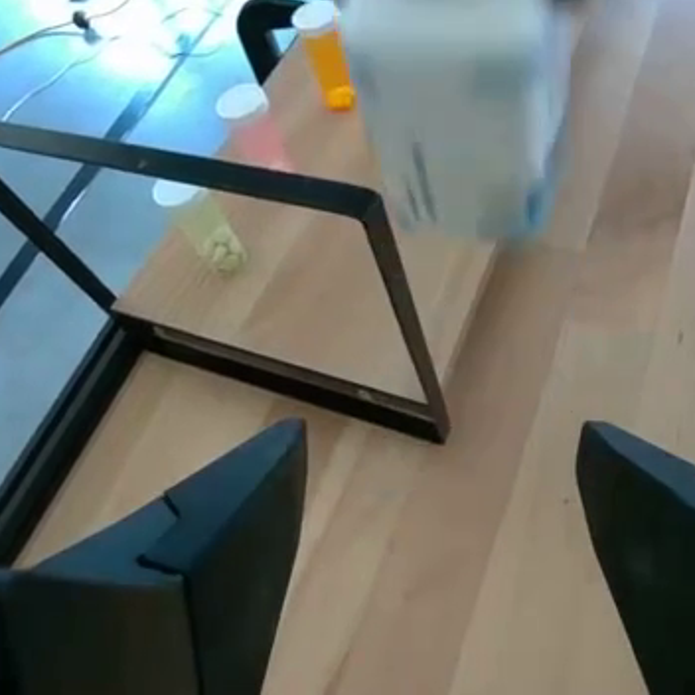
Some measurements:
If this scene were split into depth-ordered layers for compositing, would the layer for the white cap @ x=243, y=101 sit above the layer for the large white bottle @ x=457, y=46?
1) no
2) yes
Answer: 1
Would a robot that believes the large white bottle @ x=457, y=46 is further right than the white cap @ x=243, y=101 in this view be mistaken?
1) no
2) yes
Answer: 1
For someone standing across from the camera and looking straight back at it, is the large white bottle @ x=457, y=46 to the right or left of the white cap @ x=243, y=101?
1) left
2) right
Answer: 1
